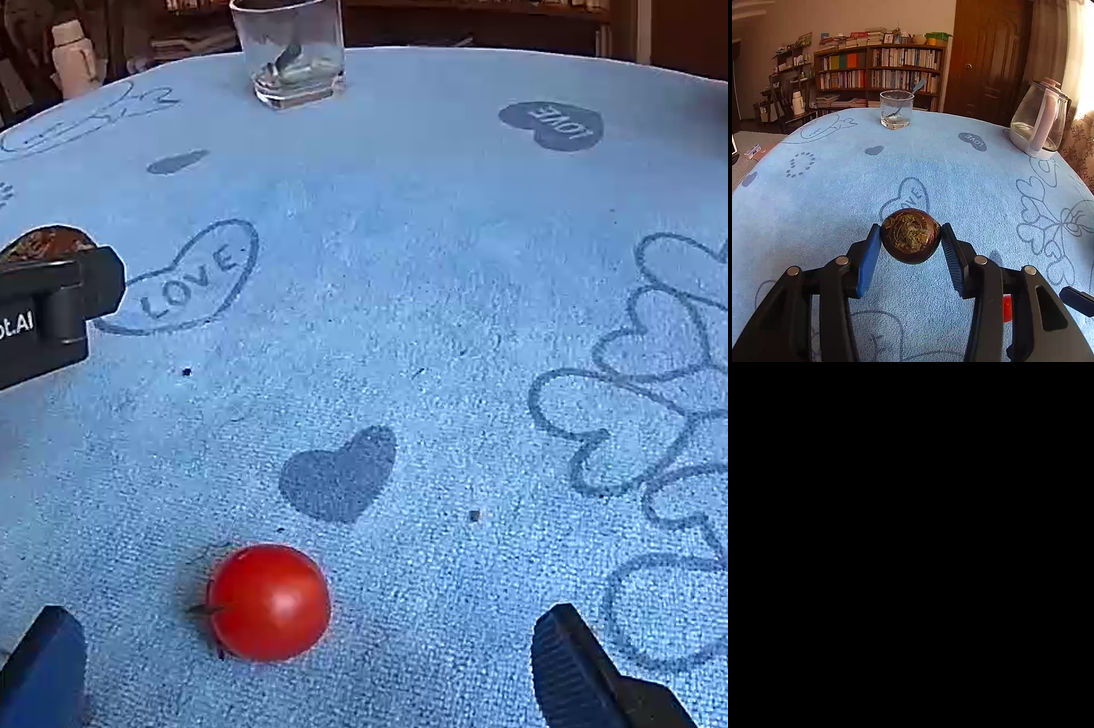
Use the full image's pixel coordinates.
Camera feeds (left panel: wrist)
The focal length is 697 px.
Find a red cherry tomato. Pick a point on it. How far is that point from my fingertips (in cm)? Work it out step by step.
Where the fingertips would meet: at (308, 625), depth ~ 12.9 cm
Red cherry tomato: at (268, 601), depth ~ 14.7 cm
Ahead = object depth - fingertip depth = 14.7 - 12.9 = 1.8 cm
Right of the fingertips ~ -0.8 cm
Down from the fingertips ~ -0.1 cm
Distance = sqrt(ahead**2 + right**2 + down**2) = sqrt(1.8**2 + (-0.8)**2 + (-0.1)**2) = 2.0 cm
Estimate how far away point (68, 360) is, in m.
0.12
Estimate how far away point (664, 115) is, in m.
0.35
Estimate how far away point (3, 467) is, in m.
0.22
